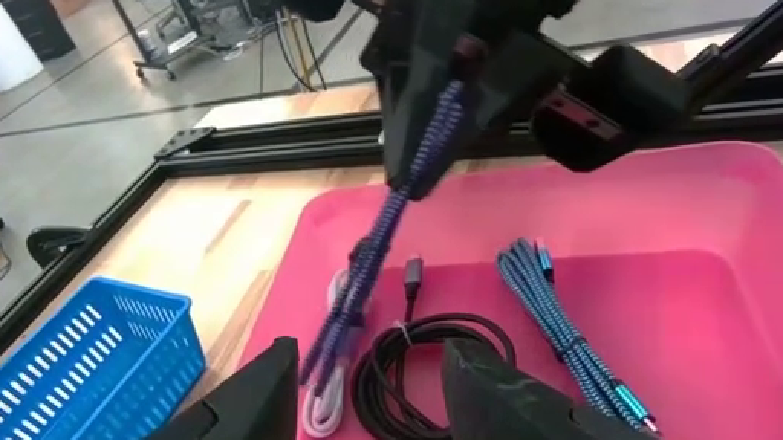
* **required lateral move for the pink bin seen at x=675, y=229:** right
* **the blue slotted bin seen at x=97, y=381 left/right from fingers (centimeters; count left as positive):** 18.1
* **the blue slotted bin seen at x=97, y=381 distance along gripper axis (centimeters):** 21.9
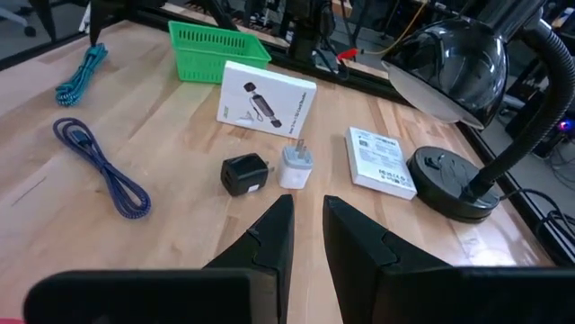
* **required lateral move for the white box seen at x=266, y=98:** left
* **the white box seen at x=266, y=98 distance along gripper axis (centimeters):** 28.4
